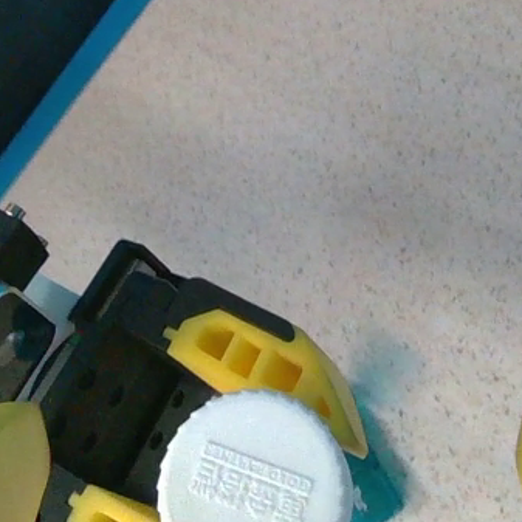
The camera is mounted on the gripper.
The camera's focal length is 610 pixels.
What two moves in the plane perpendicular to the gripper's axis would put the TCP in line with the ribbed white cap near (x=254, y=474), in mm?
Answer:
5 millimeters to the left, 36 millimeters down
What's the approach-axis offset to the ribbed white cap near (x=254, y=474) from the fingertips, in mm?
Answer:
22 millimeters
